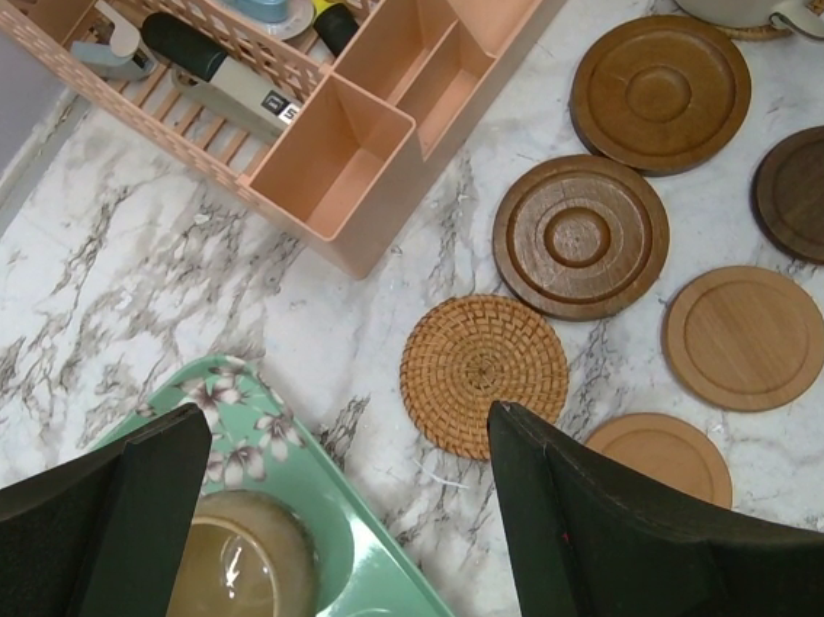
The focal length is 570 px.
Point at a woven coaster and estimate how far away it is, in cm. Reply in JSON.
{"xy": [480, 350], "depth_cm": 37.0}
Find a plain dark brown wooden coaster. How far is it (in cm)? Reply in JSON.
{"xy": [661, 89], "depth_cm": 37.1}
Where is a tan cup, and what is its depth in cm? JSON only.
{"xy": [244, 594], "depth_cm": 36.5}
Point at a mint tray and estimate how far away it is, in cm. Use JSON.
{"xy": [380, 609], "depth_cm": 35.9}
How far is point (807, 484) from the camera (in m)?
0.330
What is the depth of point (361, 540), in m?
0.367
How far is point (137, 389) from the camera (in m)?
0.416
